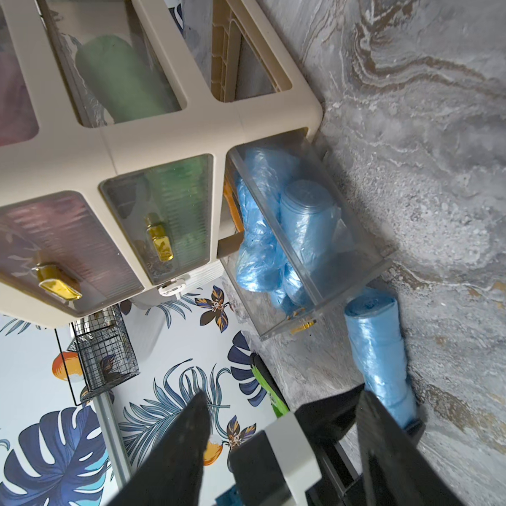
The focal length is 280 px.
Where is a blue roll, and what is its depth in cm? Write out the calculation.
Position in the image: (372, 311)
Edges: (356, 363), (405, 354)
Size in pixels = √((405 − 356)² + (363 − 354)²) = 50 px
Actual size ≈ 3.7 cm
Depth = focal length × actual size ÷ size in pixels = 280 × 3.7 ÷ 50 = 20.7 cm
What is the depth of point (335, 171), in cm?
22.4
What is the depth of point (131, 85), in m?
0.188
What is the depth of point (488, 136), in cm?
12.5
